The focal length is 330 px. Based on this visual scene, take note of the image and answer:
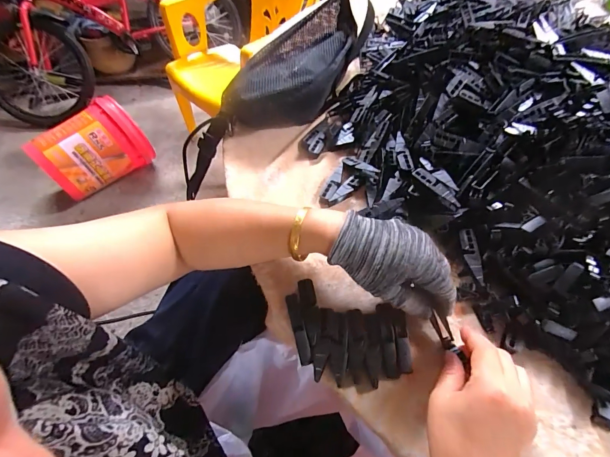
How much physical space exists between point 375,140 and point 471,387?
308 millimetres

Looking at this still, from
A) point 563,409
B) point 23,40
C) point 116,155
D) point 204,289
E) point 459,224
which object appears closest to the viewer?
point 563,409

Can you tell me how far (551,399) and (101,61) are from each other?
84.77 inches

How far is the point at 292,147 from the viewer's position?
45.5cm

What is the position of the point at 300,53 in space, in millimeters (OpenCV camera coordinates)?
(-5, -267, 502)

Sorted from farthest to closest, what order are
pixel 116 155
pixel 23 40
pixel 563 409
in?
pixel 23 40 → pixel 116 155 → pixel 563 409

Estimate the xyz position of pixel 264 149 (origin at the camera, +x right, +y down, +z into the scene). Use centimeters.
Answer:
(-5.4, -11.0, 46.1)

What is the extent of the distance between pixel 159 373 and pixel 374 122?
43.2 cm

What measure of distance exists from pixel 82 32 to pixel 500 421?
211.4 cm

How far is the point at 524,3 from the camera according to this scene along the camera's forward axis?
0.487 meters

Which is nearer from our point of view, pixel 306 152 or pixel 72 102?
pixel 306 152

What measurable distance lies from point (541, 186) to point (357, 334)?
24.3 centimetres

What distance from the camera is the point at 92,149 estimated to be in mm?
1247

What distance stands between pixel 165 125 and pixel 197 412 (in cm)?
166.1

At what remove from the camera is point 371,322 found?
0.312 m

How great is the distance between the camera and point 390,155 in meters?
0.417

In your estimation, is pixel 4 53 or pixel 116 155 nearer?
pixel 116 155

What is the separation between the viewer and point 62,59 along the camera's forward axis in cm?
152.3

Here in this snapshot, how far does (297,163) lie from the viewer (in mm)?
448

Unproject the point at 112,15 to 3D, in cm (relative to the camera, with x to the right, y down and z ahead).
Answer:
(-90.1, -100.3, 160.5)

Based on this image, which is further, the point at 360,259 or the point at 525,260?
the point at 525,260

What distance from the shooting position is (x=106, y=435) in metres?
0.244

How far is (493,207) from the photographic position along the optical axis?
33.9cm
